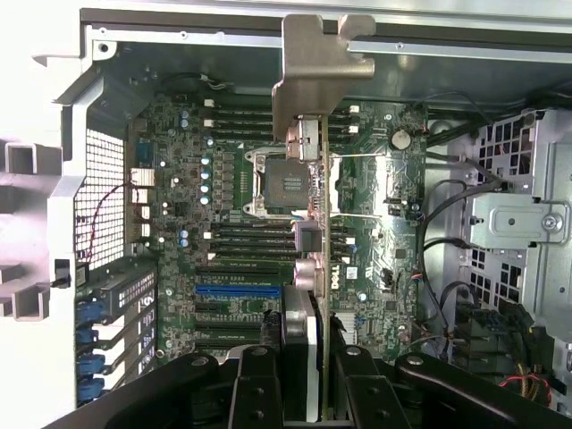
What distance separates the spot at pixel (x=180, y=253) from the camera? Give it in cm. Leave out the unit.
37.7
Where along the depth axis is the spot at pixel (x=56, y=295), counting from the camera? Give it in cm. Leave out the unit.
22.8
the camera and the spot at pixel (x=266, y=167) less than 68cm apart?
Yes
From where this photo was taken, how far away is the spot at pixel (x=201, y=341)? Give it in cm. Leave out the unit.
38.4
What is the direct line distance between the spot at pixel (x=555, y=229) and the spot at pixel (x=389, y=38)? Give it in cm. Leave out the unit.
22.4
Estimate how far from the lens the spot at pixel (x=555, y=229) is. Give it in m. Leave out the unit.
0.303
